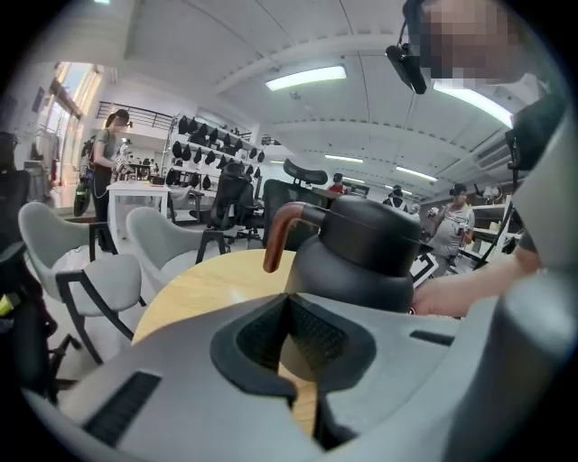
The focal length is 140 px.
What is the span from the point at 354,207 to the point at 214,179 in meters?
2.836

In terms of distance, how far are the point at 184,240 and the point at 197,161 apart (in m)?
2.010

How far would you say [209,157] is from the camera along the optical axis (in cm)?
208.1

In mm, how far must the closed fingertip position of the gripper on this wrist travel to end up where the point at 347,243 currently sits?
57

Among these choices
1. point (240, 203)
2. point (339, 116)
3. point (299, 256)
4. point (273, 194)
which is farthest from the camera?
point (339, 116)

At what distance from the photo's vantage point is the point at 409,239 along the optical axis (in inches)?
3.44

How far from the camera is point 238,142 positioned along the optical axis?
7.850 feet

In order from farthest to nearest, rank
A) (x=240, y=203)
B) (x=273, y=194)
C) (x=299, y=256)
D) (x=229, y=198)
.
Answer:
1. (x=240, y=203)
2. (x=229, y=198)
3. (x=273, y=194)
4. (x=299, y=256)

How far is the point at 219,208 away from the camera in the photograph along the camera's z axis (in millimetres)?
1511

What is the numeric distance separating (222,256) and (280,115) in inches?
151.67

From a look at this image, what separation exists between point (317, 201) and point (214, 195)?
2167 mm

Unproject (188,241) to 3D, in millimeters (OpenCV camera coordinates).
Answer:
(-530, 76, 635)

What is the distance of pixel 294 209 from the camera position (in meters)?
0.155

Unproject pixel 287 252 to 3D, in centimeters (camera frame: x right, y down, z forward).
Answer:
(0.1, 9.0, 48.1)

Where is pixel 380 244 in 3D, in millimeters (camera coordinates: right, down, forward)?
(70, 13, 90)

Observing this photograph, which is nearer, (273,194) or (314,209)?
(314,209)

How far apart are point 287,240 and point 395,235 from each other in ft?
2.993

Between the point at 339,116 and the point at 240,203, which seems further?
the point at 339,116

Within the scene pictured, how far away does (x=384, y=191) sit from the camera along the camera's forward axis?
13.762ft

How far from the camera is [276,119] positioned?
3112 mm

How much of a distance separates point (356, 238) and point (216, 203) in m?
1.641

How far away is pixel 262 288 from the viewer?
280mm

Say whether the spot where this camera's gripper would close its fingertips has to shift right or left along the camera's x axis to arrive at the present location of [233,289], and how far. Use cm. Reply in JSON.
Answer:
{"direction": "left", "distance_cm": 11.8}

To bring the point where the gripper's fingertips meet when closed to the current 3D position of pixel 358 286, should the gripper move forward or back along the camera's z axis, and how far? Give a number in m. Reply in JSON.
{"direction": "back", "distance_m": 0.019}

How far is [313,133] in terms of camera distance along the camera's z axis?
11.098 feet

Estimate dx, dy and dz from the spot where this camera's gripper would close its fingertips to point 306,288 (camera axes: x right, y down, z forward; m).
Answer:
(0.009, -0.001, 0.001)

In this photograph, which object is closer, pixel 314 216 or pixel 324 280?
pixel 324 280
